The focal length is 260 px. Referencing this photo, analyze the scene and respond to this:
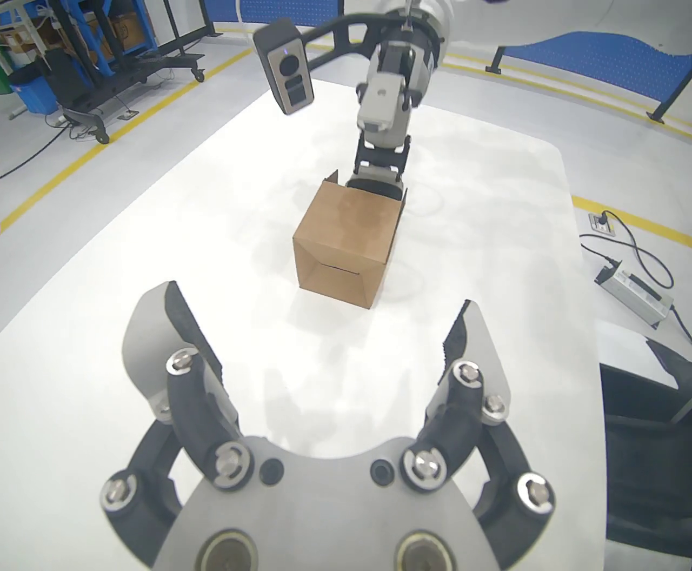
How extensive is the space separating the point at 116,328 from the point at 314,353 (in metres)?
0.200

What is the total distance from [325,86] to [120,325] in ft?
1.954

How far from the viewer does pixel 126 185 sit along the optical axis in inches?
51.89

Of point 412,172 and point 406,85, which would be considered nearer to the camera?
point 406,85

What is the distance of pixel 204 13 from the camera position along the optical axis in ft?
8.173

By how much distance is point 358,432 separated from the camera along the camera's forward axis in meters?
0.212

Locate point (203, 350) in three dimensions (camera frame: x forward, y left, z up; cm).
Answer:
(9.1, 4.6, -2.1)

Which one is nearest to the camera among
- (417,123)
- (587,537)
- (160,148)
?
(587,537)

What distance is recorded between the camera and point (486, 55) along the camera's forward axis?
2.090m

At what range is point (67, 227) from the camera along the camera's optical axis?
45.70 inches

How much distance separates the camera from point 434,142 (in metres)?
0.452

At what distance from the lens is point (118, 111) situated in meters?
1.753

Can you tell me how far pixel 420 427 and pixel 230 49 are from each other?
347.6cm

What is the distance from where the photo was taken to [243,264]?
0.977 feet

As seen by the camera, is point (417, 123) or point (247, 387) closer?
point (247, 387)

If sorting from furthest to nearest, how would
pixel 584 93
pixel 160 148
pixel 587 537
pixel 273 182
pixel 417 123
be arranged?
pixel 584 93
pixel 160 148
pixel 417 123
pixel 273 182
pixel 587 537

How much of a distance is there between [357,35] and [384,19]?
34mm

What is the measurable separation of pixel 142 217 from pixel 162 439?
13.59 inches

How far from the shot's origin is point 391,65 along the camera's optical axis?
18.4cm

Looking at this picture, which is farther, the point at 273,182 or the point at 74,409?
the point at 273,182

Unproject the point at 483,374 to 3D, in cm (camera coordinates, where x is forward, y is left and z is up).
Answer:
(8.5, -5.1, -2.8)

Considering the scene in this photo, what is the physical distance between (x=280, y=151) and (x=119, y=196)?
4.404 feet

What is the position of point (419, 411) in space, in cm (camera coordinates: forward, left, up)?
(22.3, -7.7, -10.6)
